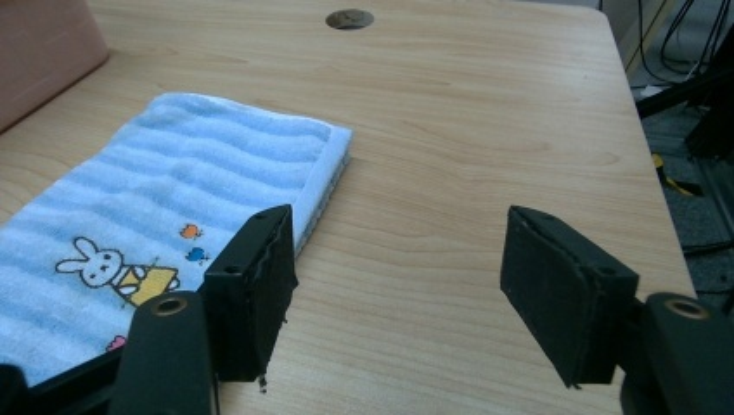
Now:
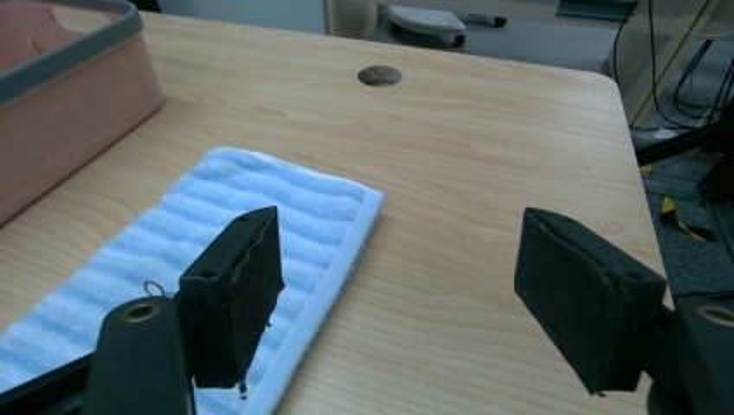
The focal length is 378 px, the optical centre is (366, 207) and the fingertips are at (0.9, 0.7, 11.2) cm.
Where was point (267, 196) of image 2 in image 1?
[220, 141]
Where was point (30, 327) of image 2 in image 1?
out of view
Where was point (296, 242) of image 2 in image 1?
[254, 189]
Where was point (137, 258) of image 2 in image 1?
[66, 213]
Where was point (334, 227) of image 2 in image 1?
[296, 169]
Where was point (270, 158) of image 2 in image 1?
[224, 100]
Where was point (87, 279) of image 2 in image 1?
[4, 238]
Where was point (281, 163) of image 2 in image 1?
[236, 105]
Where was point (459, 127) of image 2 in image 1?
[437, 65]
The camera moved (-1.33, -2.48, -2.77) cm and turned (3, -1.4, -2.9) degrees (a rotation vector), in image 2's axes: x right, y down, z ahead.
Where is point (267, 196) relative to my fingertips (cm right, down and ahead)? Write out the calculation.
In image 1: (220, 141)
Lens distortion: small
Corrected for the turn = (220, 141) rotated by (-3, 1.4, 2.9) degrees = (235, 155)
Shift in y = 155 − 196 = -41 px
Pixels from centre = 155 − 207 = -52 px
Depth = (focal length × move down − pixels from centre × move ahead) ÷ shift = (378 × (-2.48) − (-52) × (-2.77)) ÷ (-41) = (-937.44 − 144.04) ÷ (-41) = -1081.48 ÷ (-41) = 26.4 cm
Right of the camera = (x − centre x) × depth ÷ focal length = (267 − 366) × 26.4 ÷ 378 = -6.9 cm
Down from the camera = (y − centre y) × depth ÷ focal length = (196 − 207) × 26.4 ÷ 378 = -0.8 cm
Offset = (right, down, depth) − fingertips = (-6.9, -0.8, 26.4) − (0.9, 0.7, 11.2) = (-7.8, -1.5, 15.2) cm
Between the fingers? no
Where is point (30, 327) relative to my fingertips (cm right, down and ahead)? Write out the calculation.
In image 1: out of view, so can't triangulate
Depth by eye ≈ 19.5 cm
Right of the camera ≈ -17.5 cm
Down from the camera ≈ 6.3 cm
Offset = (right, down, depth) − fingertips = (-17.5, 6.3, 19.5) − (0.9, 0.7, 11.2) = (-18.4, 5.6, 8.3) cm
Between the fingers? no
